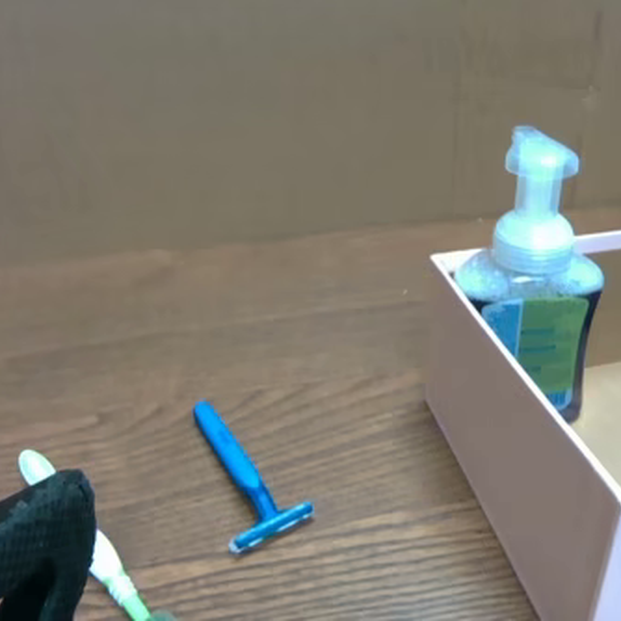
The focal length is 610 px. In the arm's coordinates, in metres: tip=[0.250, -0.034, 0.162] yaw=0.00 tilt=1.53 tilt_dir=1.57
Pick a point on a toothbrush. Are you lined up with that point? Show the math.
Toothbrush: pixel (108, 573)
Spot straight below the gripper: below the image
Offset right in the image ≈ -0.125 m
Offset up in the image ≈ 0.107 m
Image right, in the arm's axes = (cos(yaw), sin(yaw)) = (cos(0.00), sin(0.00)) = (1.000, 0.000)
Image up, in the arm's axes = (-sin(yaw), cos(yaw)) = (0.000, 1.000)
Move = offset right * image right + offset up * image up = -0.125 * (1.000, 0.000) + 0.107 * (0.000, 1.000) = (-0.125, 0.107) m
New position = tip + move = (0.250, -0.034) + (-0.125, 0.107) = (0.125, 0.073) m
Length of the move = sqrt((-0.125)^2 + 0.107^2) = 0.165 m
Lined up (within 0.02 m)? 0.165 >= 0.02, so no
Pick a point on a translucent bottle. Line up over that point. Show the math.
Translucent bottle: pixel (530, 283)
Spot straight below the gripper: below the image
Offset right in the image ≈ 0.071 m
Offset up in the image ≈ 0.207 m
Image right, in the arm's axes = (cos(yaw), sin(yaw)) = (cos(0.00), sin(0.00)) = (1.000, 0.000)
Image up, in the arm's axes = (-sin(yaw), cos(yaw)) = (0.000, 1.000)
Move = offset right * image right + offset up * image up = 0.071 * (1.000, 0.000) + 0.207 * (0.000, 1.000) = (0.071, 0.207) m
New position = tip + move = (0.250, -0.034) + (0.071, 0.207) = (0.321, 0.173) m
Length of the move = sqrt(0.071^2 + 0.207^2) = 0.219 m
Lined up before moving (within 0.02 m)? 0.219 >= 0.02, so no
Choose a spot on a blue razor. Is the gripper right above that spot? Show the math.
Blue razor: pixel (277, 519)
Spot straight below the gripper: below the image
Offset right in the image ≈ -0.055 m
Offset up in the image ≈ 0.138 m
Image right, in the arm's axes = (cos(yaw), sin(yaw)) = (cos(0.00), sin(0.00)) = (1.000, 0.000)
Image up, in the arm's axes = (-sin(yaw), cos(yaw)) = (0.000, 1.000)
Move = offset right * image right + offset up * image up = -0.055 * (1.000, 0.000) + 0.138 * (0.000, 1.000) = (-0.055, 0.138) m
New position = tip + move = (0.250, -0.034) + (-0.055, 0.138) = (0.195, 0.104) m
Length of the move = sqrt((-0.055)^2 + 0.138^2) = 0.149 m
Lined up (within 0.02 m)? 0.149 >= 0.02, so no
